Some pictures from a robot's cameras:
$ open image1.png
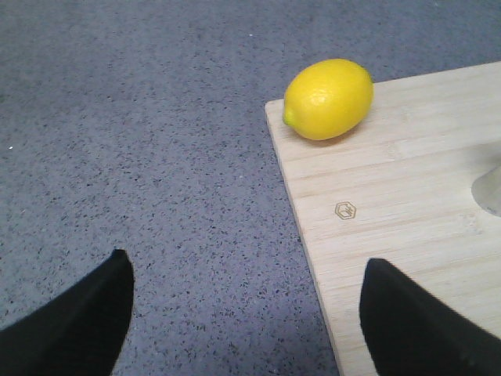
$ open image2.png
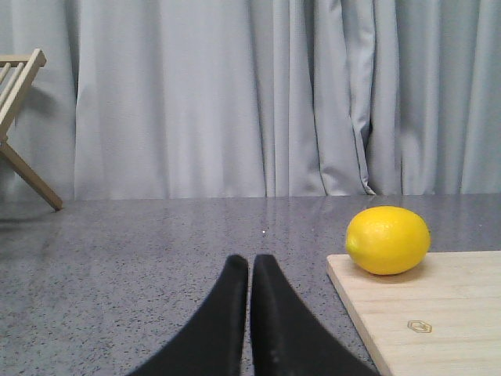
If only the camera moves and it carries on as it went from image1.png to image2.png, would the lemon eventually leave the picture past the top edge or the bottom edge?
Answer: the bottom edge
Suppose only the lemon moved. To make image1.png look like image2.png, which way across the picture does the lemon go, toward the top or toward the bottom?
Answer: toward the bottom
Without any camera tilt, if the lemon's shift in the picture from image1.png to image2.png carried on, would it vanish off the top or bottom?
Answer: bottom
